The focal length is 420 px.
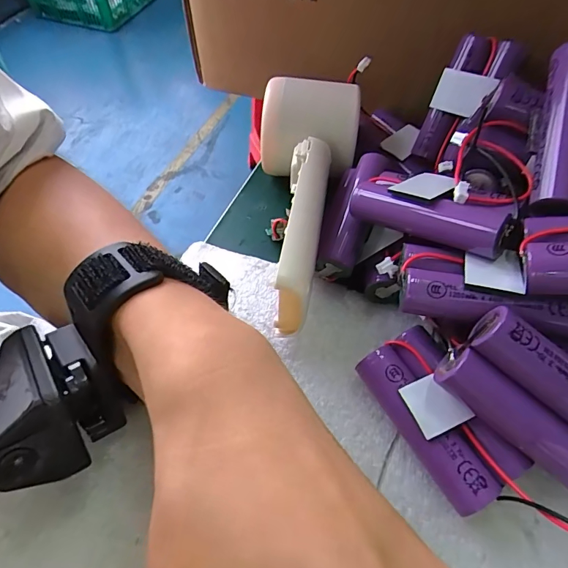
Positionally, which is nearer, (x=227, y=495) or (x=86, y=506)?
(x=227, y=495)

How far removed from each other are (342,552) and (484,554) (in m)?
0.09

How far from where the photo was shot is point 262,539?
95 mm

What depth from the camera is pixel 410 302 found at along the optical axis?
16.5cm

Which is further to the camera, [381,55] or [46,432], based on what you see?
[381,55]

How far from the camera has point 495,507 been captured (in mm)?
161

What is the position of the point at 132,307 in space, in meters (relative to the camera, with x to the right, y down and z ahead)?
(-0.052, 0.008, 0.143)

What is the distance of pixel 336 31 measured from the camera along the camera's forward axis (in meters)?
0.35

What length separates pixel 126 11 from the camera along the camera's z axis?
186.3 cm

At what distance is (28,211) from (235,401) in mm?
159

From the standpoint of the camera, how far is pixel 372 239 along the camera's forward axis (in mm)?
213

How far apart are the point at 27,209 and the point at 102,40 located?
2107mm

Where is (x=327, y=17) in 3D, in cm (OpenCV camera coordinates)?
(3.4, -20.9, 33.0)

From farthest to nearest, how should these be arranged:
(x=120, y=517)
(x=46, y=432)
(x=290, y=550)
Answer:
(x=120, y=517) → (x=46, y=432) → (x=290, y=550)

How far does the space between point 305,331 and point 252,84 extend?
0.21 meters

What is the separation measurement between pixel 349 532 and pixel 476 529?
8.7 centimetres

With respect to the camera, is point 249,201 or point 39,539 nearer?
point 39,539

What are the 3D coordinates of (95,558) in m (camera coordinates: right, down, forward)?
(-0.068, 0.099, 0.151)

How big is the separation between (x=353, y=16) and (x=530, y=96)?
0.621ft

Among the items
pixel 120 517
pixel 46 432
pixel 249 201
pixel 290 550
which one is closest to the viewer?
pixel 290 550

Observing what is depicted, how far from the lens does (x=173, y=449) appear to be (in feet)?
0.36

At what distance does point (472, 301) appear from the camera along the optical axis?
0.515ft

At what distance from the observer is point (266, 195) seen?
0.880 feet
